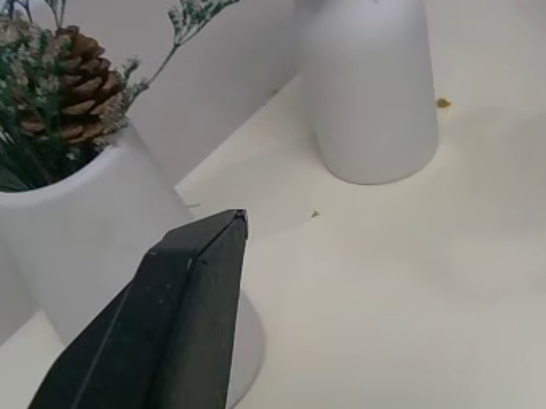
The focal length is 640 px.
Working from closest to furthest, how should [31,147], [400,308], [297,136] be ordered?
[31,147], [400,308], [297,136]

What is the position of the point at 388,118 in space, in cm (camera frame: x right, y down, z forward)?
(6.4, -4.7, 34.3)

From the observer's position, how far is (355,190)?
37.8 centimetres

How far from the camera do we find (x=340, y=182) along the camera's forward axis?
15.22 inches

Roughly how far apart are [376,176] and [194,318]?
0.304 meters

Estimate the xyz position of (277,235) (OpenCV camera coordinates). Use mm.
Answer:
(4, 18, 370)

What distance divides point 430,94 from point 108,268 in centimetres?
21.4

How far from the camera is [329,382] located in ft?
0.951

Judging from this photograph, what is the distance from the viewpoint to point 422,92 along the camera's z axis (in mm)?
349

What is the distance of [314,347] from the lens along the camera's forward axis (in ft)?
1.004

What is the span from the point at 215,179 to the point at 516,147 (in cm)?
19.1

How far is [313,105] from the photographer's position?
0.363m

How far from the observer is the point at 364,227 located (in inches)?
13.95

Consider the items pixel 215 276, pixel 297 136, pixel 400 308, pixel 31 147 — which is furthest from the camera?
pixel 297 136

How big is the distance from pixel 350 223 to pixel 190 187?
11.7 centimetres

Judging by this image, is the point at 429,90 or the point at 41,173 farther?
the point at 429,90

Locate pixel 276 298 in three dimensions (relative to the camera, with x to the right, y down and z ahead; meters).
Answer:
(0.002, 0.049, 0.335)

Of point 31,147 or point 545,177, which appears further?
point 545,177

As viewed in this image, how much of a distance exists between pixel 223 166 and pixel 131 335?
14.27 inches

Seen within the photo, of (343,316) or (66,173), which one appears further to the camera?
(343,316)

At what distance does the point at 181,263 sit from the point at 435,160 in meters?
0.320

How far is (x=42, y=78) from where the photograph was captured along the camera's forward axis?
19.4 centimetres

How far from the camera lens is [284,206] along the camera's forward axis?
38.5cm
